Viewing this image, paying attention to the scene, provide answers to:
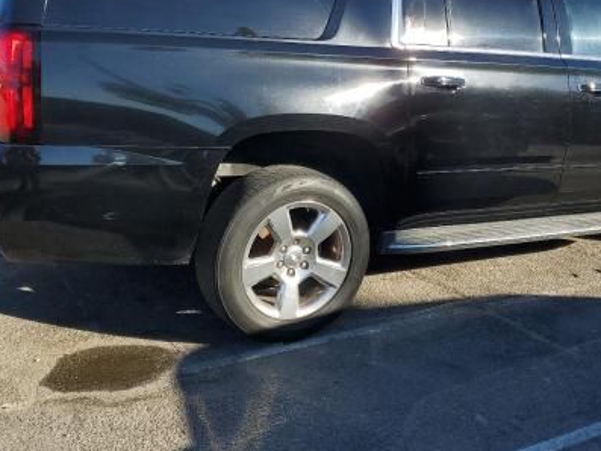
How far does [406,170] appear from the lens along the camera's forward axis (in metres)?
4.00

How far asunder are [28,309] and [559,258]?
3299 mm

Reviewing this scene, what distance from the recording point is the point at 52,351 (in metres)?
3.76

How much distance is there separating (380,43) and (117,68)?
1299 mm

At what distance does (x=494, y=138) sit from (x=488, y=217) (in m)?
0.51

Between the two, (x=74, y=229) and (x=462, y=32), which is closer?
(x=74, y=229)

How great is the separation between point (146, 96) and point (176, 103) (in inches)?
5.2

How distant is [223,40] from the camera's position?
11.3 ft

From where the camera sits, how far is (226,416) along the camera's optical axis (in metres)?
3.22

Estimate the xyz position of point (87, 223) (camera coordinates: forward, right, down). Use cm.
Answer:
(340, -89, -1)

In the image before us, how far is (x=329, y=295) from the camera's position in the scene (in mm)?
3961

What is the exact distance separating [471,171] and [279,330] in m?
1.33

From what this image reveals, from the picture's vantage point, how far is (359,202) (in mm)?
4119

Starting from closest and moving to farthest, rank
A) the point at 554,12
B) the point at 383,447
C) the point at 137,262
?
1. the point at 383,447
2. the point at 137,262
3. the point at 554,12

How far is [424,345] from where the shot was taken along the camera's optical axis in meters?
3.87

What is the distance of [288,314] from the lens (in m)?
3.87

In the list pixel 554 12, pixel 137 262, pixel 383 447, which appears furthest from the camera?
pixel 554 12

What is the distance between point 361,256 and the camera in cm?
396

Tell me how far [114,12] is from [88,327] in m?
1.59

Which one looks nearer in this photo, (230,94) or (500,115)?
(230,94)

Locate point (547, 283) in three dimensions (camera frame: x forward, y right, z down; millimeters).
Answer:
(4753, 1483, 351)

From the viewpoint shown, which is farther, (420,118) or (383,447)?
(420,118)

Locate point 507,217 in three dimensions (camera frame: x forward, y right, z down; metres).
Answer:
(4.58, 1.20, -0.05)
